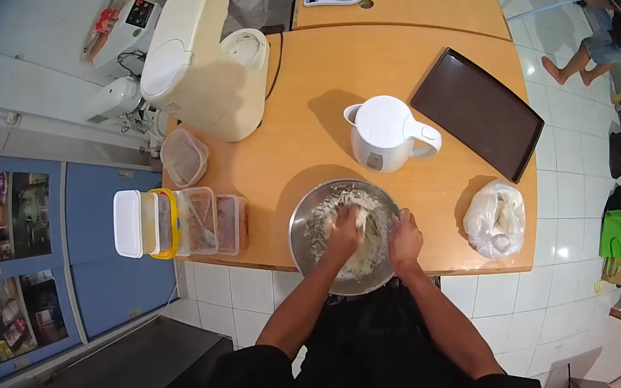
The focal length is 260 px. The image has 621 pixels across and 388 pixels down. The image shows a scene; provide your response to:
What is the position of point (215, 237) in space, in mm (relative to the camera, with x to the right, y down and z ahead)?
(-242, 107, 627)

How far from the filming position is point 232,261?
2.310 feet

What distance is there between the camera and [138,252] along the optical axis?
19.21 inches

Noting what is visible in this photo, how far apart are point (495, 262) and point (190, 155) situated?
0.93 m

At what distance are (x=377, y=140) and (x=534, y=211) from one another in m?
0.53

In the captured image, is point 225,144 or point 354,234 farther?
point 225,144

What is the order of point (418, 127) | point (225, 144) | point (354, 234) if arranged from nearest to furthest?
point (418, 127) < point (354, 234) < point (225, 144)

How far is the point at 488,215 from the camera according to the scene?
511mm

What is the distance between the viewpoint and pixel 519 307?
108.9 centimetres

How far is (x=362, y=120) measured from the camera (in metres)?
0.46

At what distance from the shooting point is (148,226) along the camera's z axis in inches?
21.80

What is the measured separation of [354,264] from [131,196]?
22.28 inches

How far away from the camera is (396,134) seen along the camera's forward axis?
0.44m

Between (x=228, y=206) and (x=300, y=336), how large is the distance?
383 mm

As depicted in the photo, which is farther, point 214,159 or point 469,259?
point 214,159

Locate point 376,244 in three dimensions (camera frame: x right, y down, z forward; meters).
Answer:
(0.167, 0.129, 0.644)

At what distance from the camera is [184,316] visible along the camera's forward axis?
162.7 cm

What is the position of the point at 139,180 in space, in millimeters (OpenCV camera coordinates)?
(-972, -95, 1258)

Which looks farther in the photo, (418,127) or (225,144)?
(225,144)

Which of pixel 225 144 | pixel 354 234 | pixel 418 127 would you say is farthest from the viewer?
pixel 225 144

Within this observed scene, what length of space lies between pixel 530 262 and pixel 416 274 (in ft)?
1.47

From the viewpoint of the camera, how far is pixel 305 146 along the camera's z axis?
694 millimetres

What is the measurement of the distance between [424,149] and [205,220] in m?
0.59
